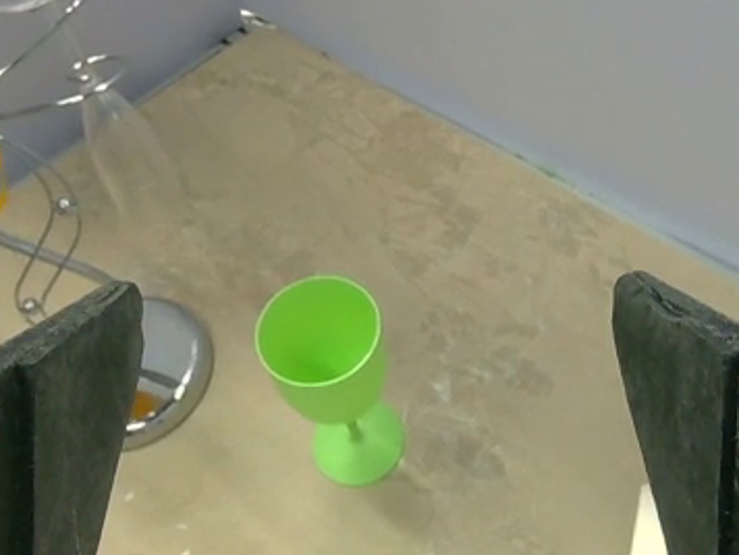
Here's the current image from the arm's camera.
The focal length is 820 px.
The width of the green plastic goblet at (x=318, y=331) is 69 millimeters.
The distance between the lens and the green plastic goblet at (x=318, y=331) is 580 millimeters.
